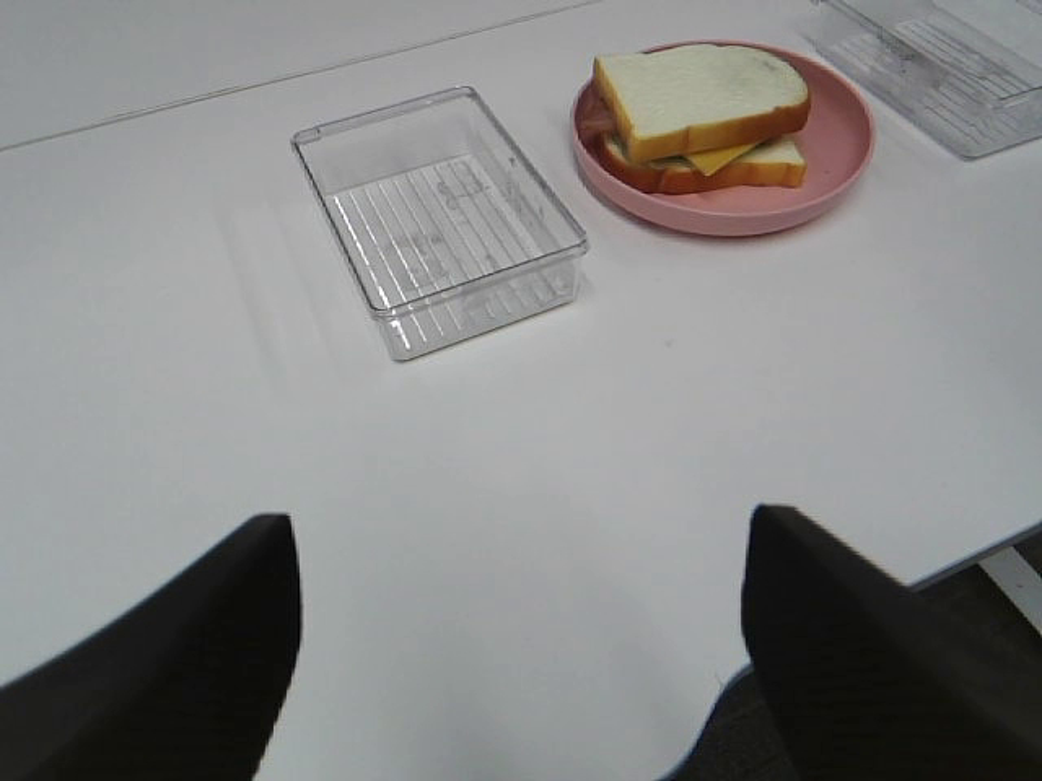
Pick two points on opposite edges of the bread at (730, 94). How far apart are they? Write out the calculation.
Actual span ≈ 13.5 cm
Opposite edges: (611, 110), (807, 85)
Span in the image = √((807 − 611)² + (110 − 85)²) = 198 px
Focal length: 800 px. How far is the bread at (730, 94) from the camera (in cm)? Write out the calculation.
Depth = focal length × actual span / span in the image = 800 × 13.5 / 198 = 54.5 cm
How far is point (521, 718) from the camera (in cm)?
34.0
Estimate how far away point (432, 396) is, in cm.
45.5
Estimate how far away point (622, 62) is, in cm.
57.3
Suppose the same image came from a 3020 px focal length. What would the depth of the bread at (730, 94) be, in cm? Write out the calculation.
Depth = focal length × actual span / span in the image = 3020 × 13.5 / 198 = 205.9 cm
